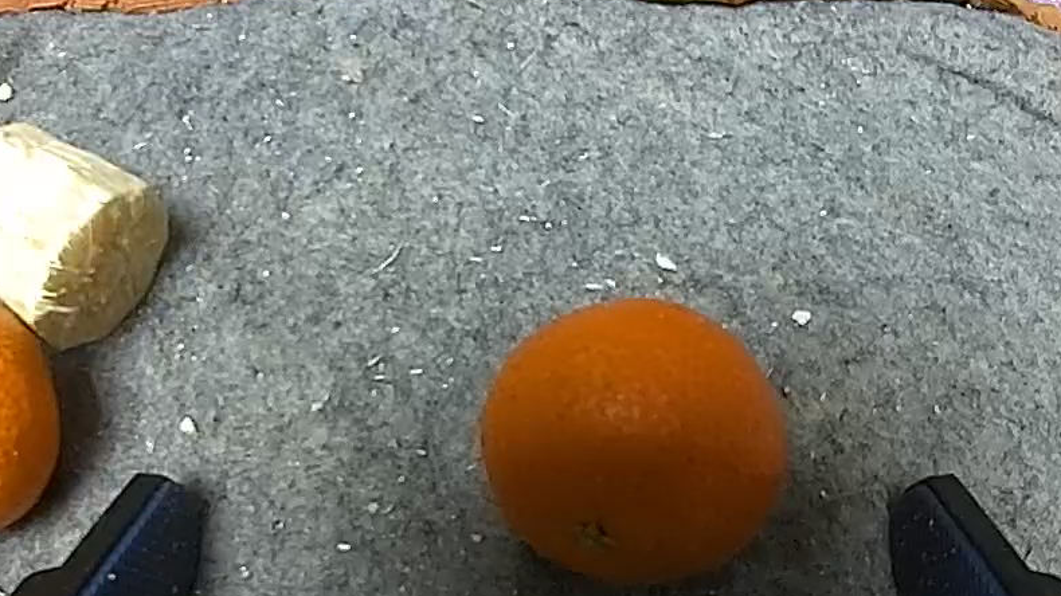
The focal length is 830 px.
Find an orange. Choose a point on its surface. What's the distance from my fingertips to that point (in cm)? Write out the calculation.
Where the fingertips would meet: at (546, 482), depth ≈ 12.9 cm
Orange: at (635, 450), depth ≈ 8.4 cm
Ahead = object depth - fingertip depth = 8.4 - 12.9 = -4.5 cm
Right of the fingertips ≈ 0.9 cm
Down from the fingertips ≈ -1.6 cm
Straight-line distance = √(ahead² + right² + down²) = √((-4.5)² + 0.9² + (-1.6)²) = 4.9 cm
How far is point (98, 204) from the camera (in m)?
0.109
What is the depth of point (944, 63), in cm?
15.5
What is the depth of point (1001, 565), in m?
0.080
